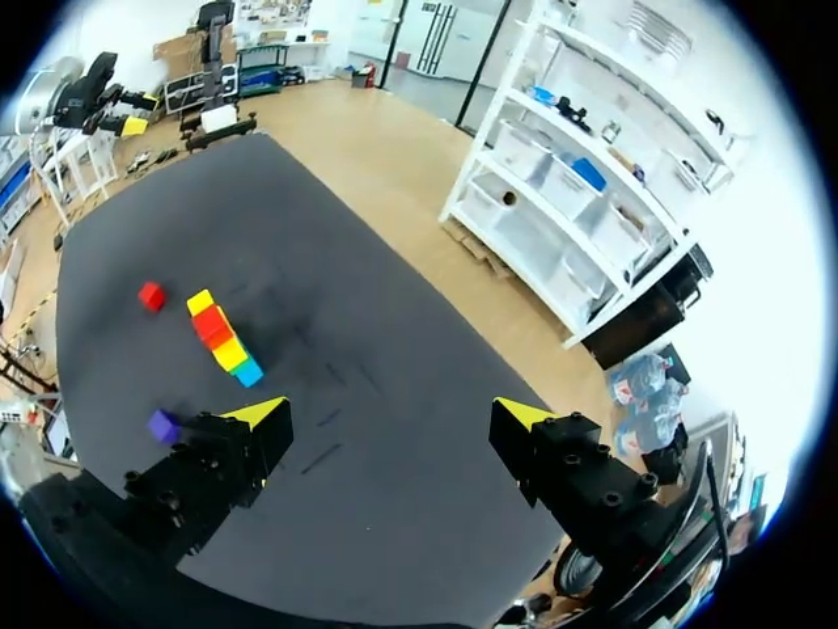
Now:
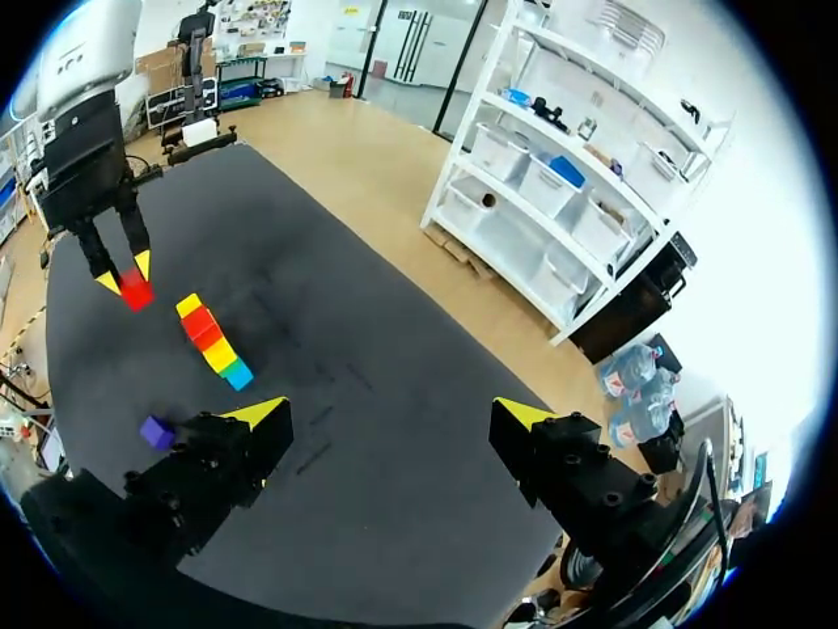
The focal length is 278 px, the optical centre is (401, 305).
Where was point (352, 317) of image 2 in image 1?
[366, 317]
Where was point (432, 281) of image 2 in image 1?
[448, 277]
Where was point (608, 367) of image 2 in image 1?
[618, 374]
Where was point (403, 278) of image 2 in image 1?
[420, 279]
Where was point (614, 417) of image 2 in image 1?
[621, 425]
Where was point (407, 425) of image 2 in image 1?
[415, 430]
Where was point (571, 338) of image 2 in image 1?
[583, 343]
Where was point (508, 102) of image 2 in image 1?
[533, 100]
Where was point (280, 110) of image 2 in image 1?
[301, 98]
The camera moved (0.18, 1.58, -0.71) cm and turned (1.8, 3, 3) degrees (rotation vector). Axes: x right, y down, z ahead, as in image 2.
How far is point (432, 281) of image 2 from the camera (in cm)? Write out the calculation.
Same point in image 1: (448, 277)
Lens distortion: small
Corrected for the turn = (448, 277) rotated by (-1.8, -3, -3) degrees = (432, 284)
Disparity in y = 284 − 281 = 3 px, too small to triangulate
Depth by eye ≈ 149.0 cm
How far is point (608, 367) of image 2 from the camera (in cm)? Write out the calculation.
Same point in image 1: (618, 374)
Lens distortion: too large to triangulate
Depth by eye ≈ 133.6 cm
